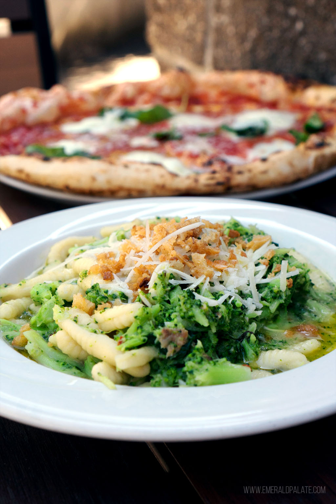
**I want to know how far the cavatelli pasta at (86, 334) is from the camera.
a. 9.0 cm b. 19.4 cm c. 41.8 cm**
c. 41.8 cm

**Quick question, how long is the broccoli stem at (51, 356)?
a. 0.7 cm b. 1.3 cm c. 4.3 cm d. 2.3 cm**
c. 4.3 cm

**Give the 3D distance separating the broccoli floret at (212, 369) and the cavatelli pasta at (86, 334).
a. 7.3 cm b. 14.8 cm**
a. 7.3 cm

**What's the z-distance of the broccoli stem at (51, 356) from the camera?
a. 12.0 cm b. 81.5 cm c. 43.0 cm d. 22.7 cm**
c. 43.0 cm

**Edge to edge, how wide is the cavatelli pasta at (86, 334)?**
1.5 cm.

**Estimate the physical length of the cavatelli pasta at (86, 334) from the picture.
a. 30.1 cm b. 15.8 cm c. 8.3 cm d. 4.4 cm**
d. 4.4 cm

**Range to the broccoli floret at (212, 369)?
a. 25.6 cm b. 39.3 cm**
b. 39.3 cm

